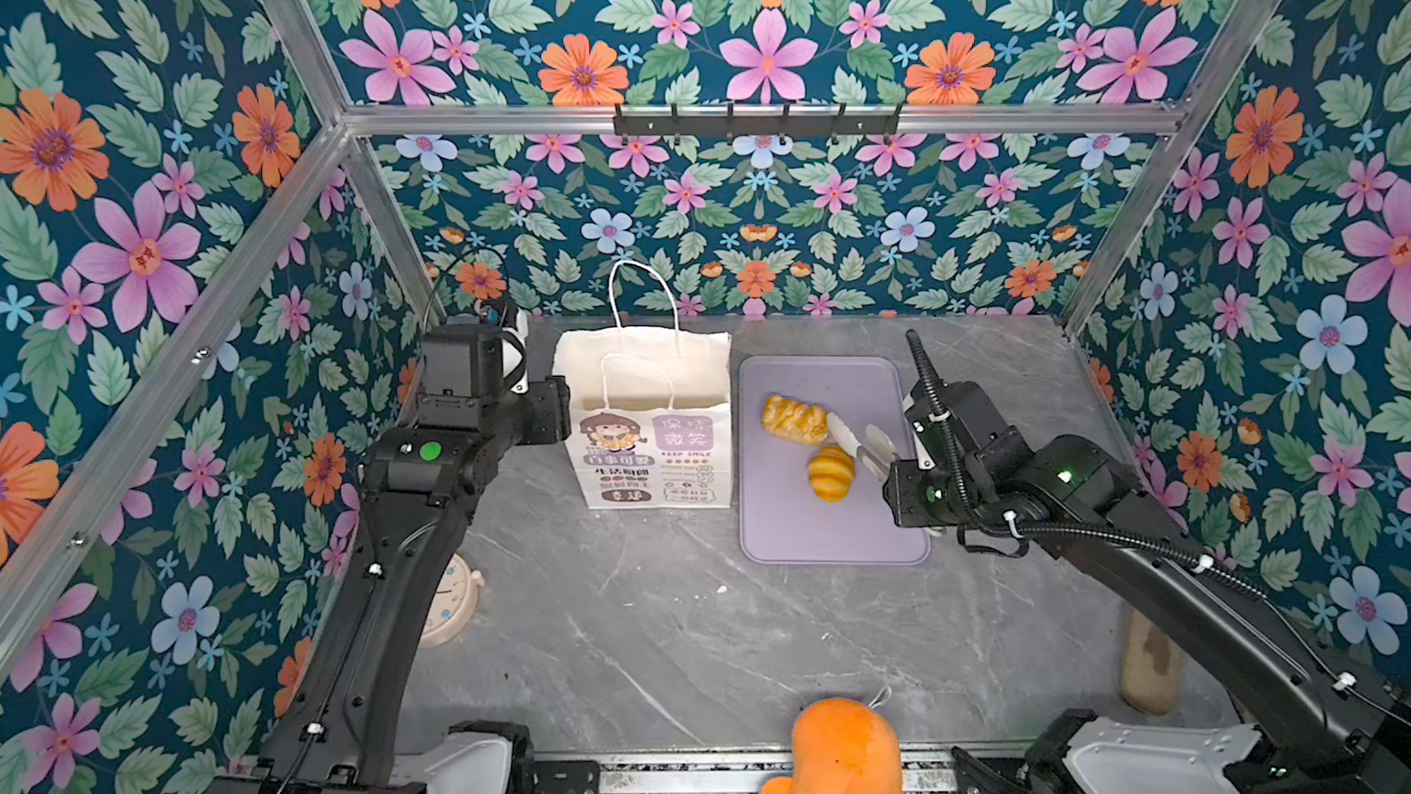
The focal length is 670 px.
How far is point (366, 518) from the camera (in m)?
0.47
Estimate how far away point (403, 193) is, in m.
1.07
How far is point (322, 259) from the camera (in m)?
0.95
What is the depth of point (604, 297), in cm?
123.6
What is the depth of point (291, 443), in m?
0.89
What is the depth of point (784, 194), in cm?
106.9
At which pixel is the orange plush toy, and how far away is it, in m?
(847, 757), 0.699 m
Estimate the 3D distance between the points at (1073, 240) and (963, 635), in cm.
69.0
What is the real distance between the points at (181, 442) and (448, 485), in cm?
43.9
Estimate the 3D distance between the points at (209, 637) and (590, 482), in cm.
45.7
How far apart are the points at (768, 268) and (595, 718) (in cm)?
75.1
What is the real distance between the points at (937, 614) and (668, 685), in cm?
36.8
